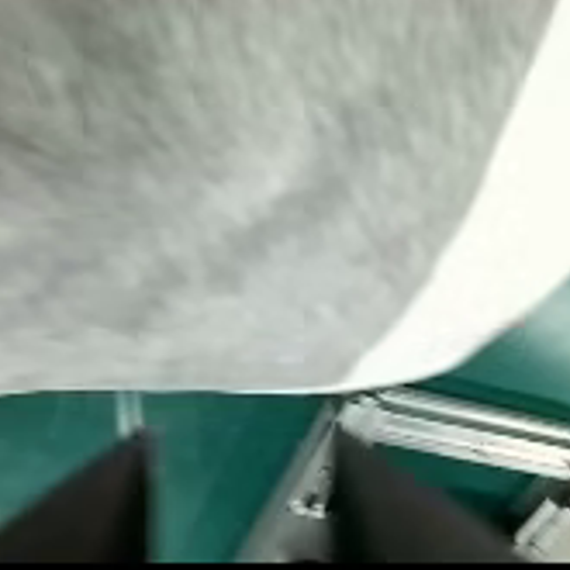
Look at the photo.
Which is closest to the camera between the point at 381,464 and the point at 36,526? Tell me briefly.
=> The point at 36,526, it seems.
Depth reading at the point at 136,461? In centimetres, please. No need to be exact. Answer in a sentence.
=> The depth is 15 cm.
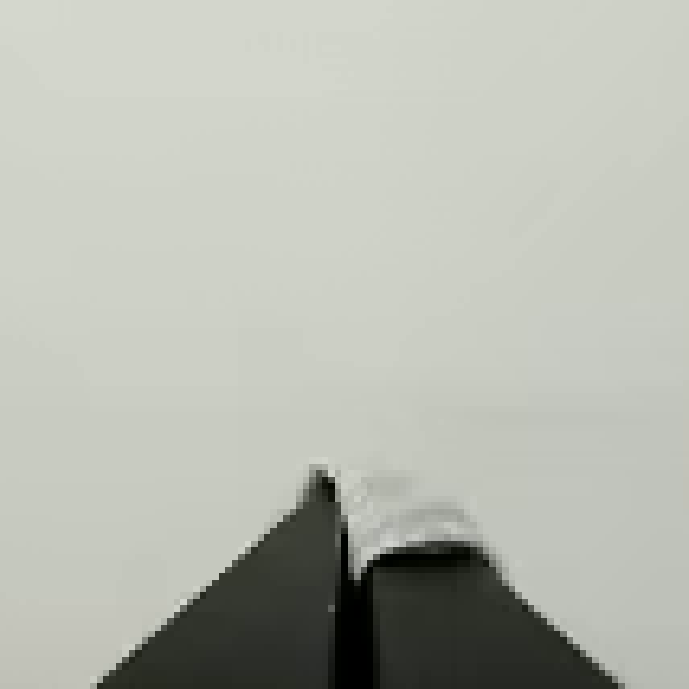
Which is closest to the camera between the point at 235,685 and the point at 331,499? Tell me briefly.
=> The point at 235,685, it seems.
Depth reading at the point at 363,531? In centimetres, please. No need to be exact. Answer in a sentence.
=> The depth is 15 cm.
